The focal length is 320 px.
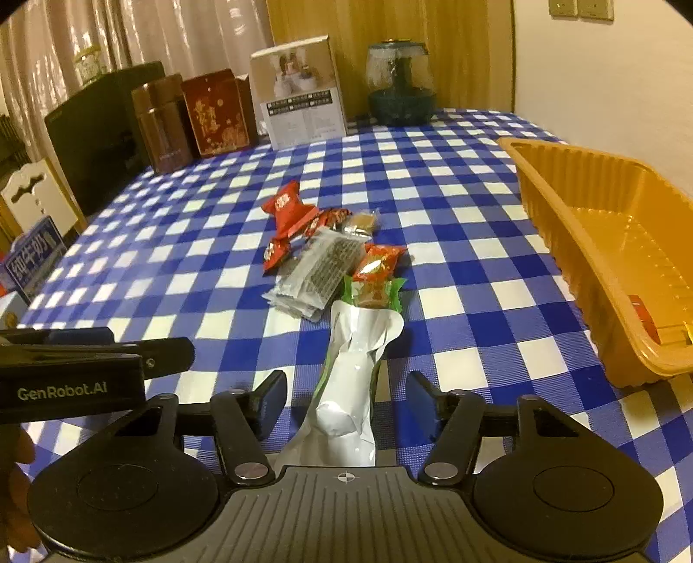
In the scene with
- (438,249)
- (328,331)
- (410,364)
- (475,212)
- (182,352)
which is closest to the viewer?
(182,352)

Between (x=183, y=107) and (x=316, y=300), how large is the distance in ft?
1.77

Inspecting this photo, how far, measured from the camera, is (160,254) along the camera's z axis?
316 mm

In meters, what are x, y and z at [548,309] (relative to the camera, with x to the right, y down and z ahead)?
(0.140, 0.007, 0.192)

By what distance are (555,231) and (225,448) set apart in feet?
0.80

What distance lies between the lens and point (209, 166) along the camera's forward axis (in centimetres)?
51.0

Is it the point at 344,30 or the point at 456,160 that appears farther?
the point at 344,30

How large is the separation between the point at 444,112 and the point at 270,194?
443 mm

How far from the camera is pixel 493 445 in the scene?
0.13m

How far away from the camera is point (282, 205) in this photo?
0.30 m

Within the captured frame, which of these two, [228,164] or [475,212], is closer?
[475,212]

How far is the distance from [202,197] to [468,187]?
34.9 centimetres

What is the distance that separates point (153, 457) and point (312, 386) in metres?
0.13

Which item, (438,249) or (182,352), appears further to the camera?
(438,249)

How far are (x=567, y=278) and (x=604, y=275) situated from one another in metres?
0.09

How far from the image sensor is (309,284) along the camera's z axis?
0.703 ft

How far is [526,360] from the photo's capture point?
168 mm

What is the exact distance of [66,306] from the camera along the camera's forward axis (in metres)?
0.27

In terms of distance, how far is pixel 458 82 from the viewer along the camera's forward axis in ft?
1.78

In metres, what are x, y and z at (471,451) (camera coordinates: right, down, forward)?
(0.028, 0.034, 0.062)

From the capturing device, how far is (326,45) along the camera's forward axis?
1.278 ft

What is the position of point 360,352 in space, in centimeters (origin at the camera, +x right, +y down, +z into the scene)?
(0.8, 2.7, 16.6)

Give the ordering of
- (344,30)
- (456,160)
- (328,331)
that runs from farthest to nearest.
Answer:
(344,30), (456,160), (328,331)
